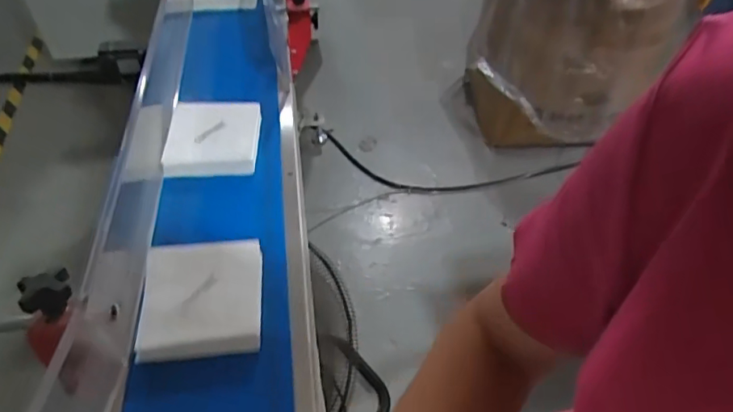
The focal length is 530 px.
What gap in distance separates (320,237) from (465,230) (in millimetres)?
470

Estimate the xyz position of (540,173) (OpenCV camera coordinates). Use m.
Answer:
(0.615, -0.116, 1.878)

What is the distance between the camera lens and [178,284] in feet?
1.733

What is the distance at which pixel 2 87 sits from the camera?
204.8 centimetres

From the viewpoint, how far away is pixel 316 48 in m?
2.191

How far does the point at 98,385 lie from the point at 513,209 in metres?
1.512

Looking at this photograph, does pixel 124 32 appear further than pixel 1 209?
Yes

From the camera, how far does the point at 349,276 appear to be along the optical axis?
61.43 inches

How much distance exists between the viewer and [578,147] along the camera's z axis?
75.50 inches

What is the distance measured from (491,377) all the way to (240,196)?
0.418 meters

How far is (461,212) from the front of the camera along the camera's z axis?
1758mm

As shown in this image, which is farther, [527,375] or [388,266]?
[388,266]

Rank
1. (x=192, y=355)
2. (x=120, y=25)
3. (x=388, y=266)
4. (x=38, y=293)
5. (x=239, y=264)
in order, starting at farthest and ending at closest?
(x=120, y=25) → (x=388, y=266) → (x=239, y=264) → (x=192, y=355) → (x=38, y=293)

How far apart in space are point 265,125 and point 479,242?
108.3cm

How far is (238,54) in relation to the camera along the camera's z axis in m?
0.918

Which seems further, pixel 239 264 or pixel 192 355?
pixel 239 264

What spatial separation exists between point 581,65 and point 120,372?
1.474 meters

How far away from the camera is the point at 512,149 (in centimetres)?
189.1

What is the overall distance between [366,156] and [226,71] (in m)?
1.050

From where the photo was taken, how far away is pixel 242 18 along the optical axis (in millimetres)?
962

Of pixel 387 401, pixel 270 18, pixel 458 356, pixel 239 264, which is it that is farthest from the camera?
pixel 387 401

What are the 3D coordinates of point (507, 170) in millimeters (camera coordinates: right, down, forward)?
(497, -127, 1873)

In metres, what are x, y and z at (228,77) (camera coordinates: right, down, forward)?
(-0.233, -0.216, 0.893)
